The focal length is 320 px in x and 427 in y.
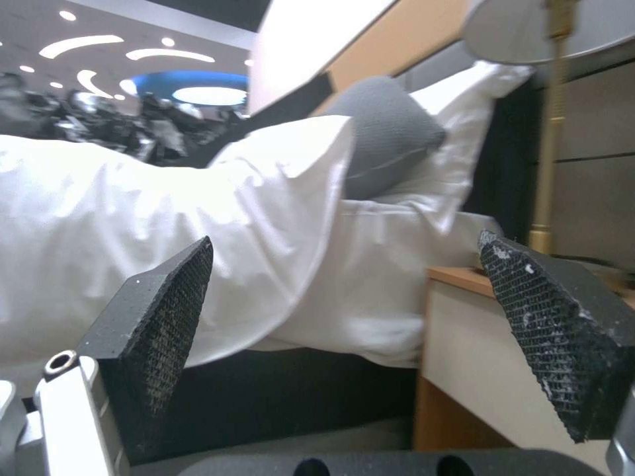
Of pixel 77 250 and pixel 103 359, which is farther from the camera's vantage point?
pixel 77 250

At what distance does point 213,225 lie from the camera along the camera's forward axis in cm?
49.3

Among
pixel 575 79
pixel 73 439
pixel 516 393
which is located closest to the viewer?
pixel 73 439

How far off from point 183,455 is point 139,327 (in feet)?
1.830

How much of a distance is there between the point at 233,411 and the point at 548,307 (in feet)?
1.929

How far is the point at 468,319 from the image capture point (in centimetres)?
44.8

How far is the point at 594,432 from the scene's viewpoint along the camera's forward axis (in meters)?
0.076

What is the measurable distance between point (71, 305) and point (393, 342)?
1.636ft

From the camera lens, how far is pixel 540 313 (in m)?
0.089

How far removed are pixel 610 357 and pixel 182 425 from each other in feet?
1.958

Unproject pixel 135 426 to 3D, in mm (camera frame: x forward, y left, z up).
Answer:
(87, 50, -39)

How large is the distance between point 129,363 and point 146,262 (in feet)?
1.420

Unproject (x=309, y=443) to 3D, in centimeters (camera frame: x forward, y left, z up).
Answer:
(65.2, 1.8, -31.5)

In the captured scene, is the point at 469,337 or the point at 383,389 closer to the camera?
the point at 469,337

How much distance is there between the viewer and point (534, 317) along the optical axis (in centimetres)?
9.2

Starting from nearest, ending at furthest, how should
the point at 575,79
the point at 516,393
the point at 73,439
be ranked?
the point at 73,439, the point at 516,393, the point at 575,79

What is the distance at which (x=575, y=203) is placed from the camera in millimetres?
574

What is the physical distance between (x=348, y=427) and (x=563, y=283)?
0.685 metres

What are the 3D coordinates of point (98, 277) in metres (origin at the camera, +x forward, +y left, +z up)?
(0.440, 0.303, -0.042)

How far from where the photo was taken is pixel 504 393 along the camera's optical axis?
40.5cm

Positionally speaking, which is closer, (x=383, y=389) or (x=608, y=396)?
(x=608, y=396)

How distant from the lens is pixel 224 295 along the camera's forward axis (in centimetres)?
48.7

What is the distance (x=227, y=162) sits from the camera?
0.529m
